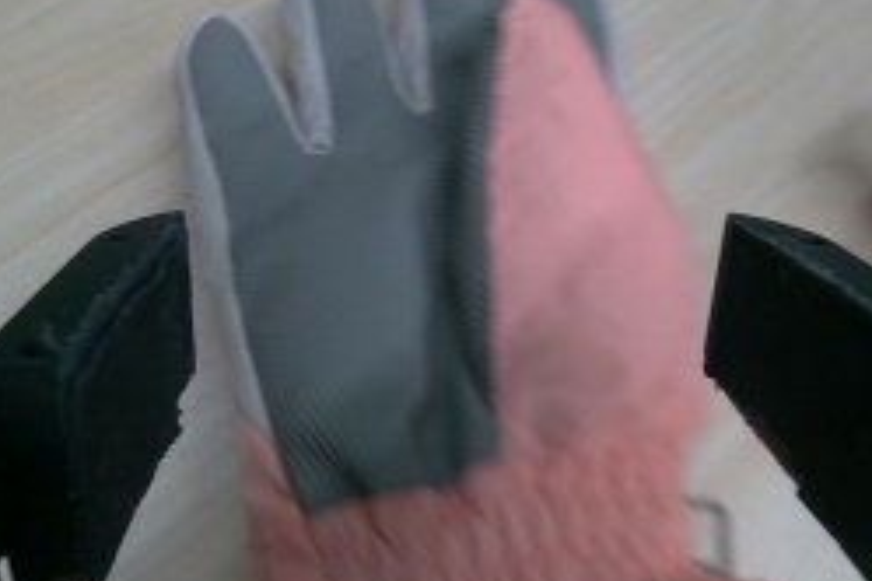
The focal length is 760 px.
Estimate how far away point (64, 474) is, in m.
0.07
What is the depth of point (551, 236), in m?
0.14
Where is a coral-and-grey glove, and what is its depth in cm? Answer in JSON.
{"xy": [443, 253], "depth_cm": 14.9}
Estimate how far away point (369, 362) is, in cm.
13.7
